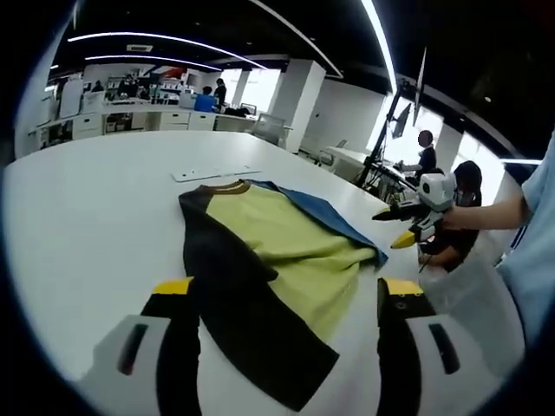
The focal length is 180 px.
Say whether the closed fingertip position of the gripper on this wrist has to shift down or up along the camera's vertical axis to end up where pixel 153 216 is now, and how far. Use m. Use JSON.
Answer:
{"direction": "up", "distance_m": 0.029}

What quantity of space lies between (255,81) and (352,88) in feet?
10.46

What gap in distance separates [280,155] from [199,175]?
1.728 feet

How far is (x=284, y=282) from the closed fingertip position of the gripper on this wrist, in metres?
0.12

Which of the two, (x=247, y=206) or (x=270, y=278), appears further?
(x=247, y=206)

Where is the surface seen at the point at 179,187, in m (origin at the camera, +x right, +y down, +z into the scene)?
(-0.236, -0.036, 0.357)

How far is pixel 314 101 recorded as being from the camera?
162.56 inches

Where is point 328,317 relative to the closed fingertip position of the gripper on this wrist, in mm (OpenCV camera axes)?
(57, 97, 76)

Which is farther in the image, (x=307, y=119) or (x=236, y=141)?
(x=307, y=119)

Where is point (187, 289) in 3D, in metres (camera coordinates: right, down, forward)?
(-0.056, 0.050, 0.086)

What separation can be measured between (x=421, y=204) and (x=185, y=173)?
56.5cm

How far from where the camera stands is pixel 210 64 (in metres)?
5.13

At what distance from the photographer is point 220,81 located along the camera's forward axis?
3.71 meters

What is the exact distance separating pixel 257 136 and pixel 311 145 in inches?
103.04

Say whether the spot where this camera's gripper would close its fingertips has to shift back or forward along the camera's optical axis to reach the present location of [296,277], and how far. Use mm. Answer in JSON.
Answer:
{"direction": "forward", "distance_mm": 123}

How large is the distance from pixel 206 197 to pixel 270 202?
5.63 inches

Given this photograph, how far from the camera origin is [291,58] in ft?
11.71

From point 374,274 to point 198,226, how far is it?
1.064 ft

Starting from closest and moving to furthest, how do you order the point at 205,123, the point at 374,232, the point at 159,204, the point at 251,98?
the point at 159,204, the point at 374,232, the point at 205,123, the point at 251,98

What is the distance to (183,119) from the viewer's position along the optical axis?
1.79m

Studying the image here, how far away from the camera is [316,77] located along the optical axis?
12.038 feet

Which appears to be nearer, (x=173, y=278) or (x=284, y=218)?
(x=173, y=278)

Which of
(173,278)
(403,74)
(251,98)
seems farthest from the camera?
(251,98)

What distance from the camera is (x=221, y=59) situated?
4.71m

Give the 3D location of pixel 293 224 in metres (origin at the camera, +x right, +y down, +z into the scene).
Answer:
(0.015, 0.042, 0.363)

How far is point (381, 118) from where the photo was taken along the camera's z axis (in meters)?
3.91

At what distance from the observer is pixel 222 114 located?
88.34 inches
